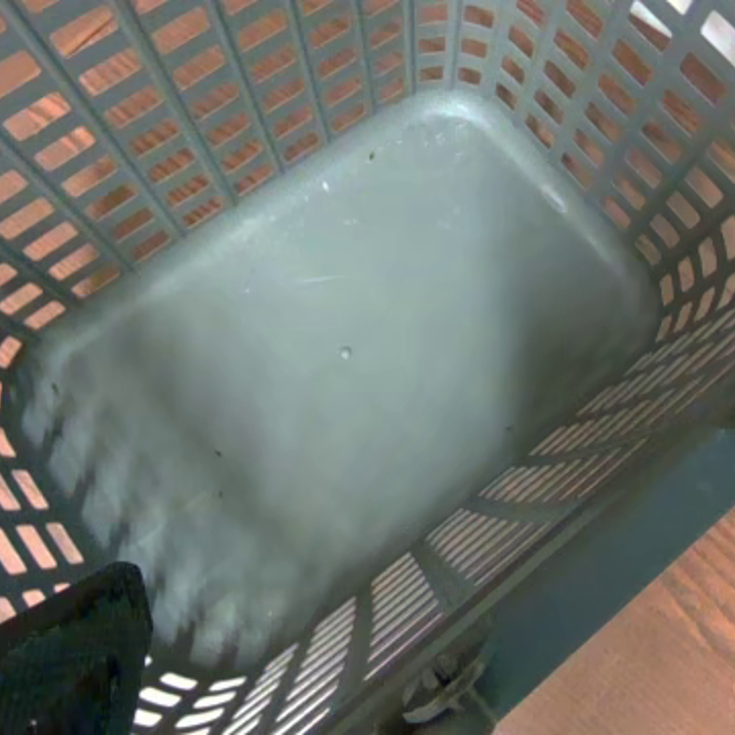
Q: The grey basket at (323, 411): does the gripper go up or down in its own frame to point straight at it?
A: Down.
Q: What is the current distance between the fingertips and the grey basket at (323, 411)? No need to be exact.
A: 30cm.
